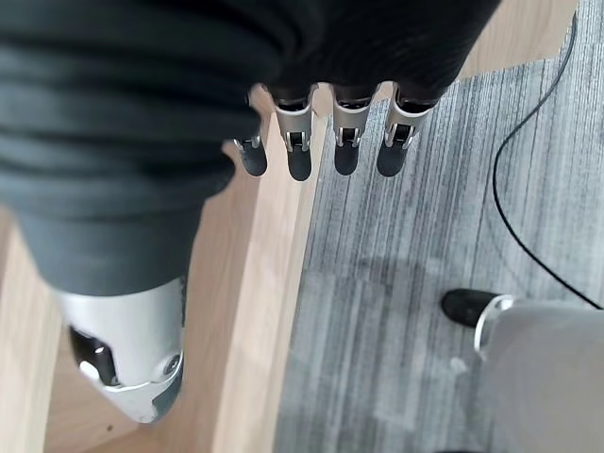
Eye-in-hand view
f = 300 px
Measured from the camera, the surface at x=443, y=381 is 53.4 cm away.
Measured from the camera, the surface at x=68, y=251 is 4.9 cm away.
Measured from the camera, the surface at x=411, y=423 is 54.7 cm away.
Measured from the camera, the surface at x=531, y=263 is 49.8 cm away.
